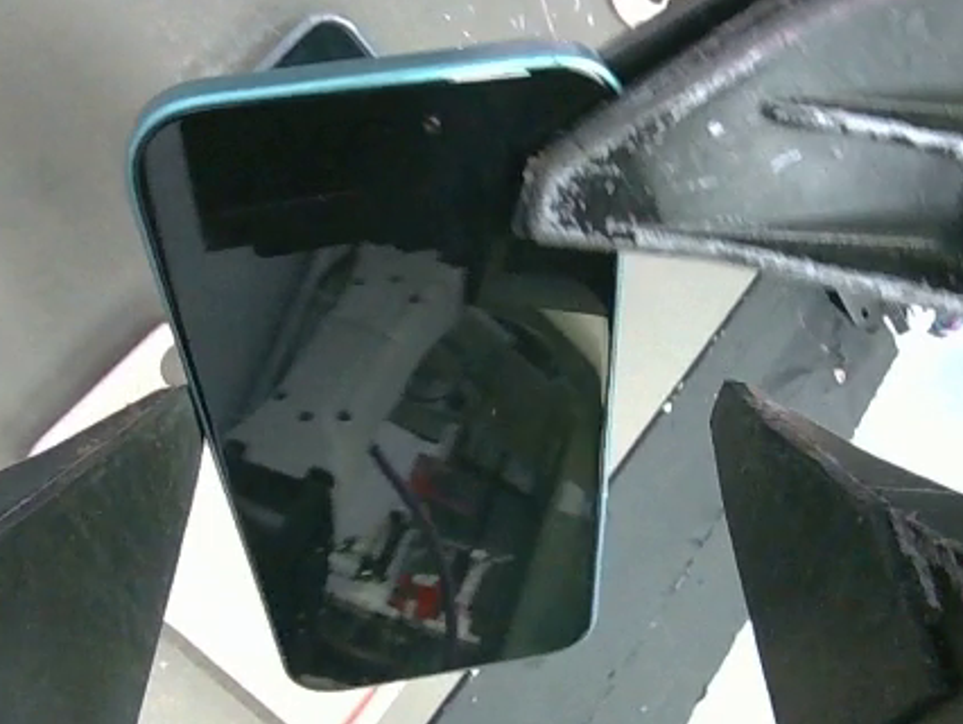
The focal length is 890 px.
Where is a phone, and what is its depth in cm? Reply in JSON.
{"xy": [398, 363], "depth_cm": 14.2}
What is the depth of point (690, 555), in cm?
41.2
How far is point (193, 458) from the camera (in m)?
0.15
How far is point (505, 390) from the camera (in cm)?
14.8
